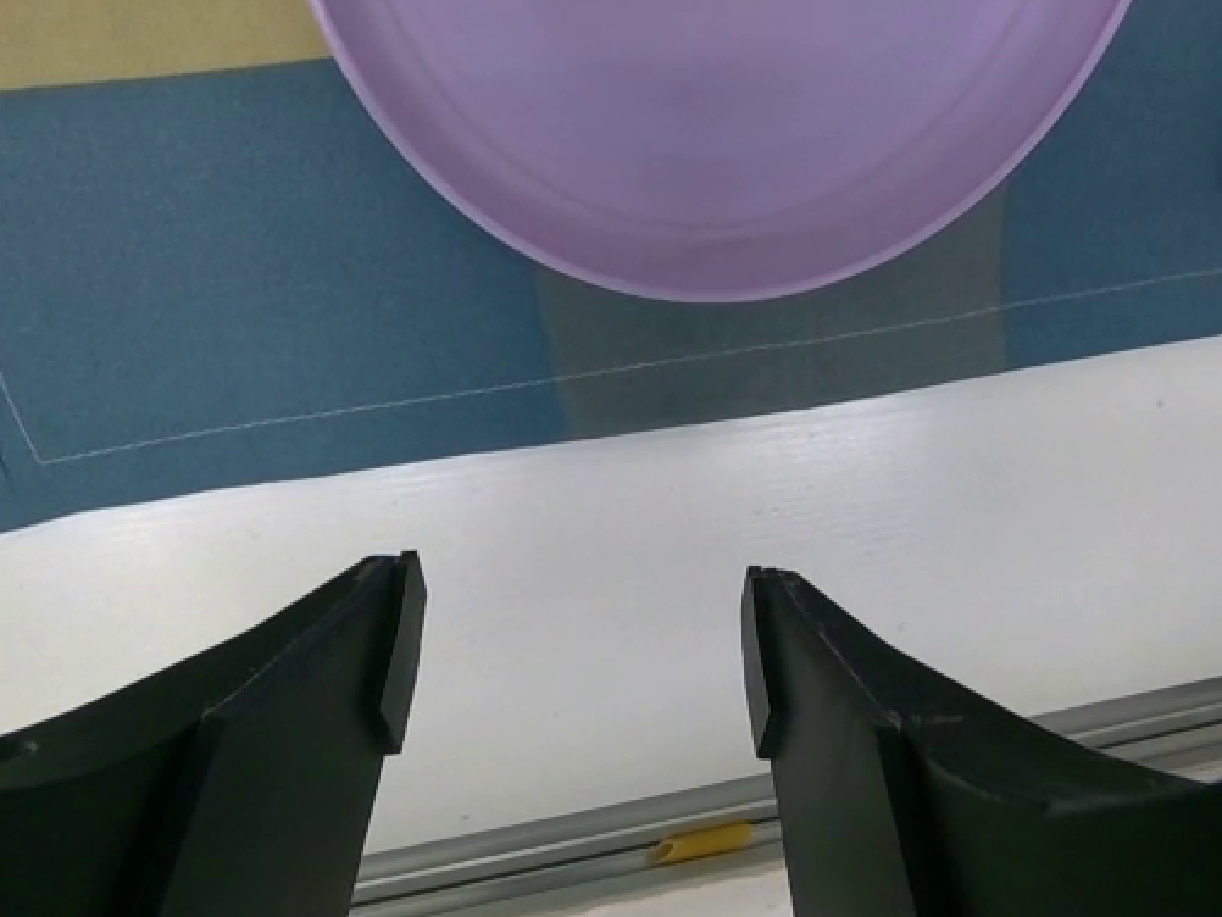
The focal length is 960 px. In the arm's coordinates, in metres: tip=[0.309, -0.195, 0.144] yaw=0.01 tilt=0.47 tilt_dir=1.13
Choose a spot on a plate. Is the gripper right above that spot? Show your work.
Plate: pixel (698, 91)
Going straight down, the gripper lands at: (496, 332)
Offset right in the picture: about 0.055 m
Offset up in the picture: about 0.061 m
Picture right, in the arm's axes = (cos(yaw), sin(yaw)) = (cos(0.01), sin(0.01)) = (1.000, 0.010)
Picture up, in the arm's axes = (-sin(yaw), cos(yaw)) = (-0.010, 1.000)
Move = offset right * picture right + offset up * picture up = 0.055 * (1.000, 0.010) + 0.061 * (-0.010, 1.000) = (0.054, 0.062) m
New position = tip + move = (0.309, -0.195) + (0.054, 0.062) = (0.363, -0.133) m
Length of the move = sqrt(0.054^2 + 0.062^2) = 0.082 m
Lined up (within 0.02 m)? 0.082 >= 0.02, so no
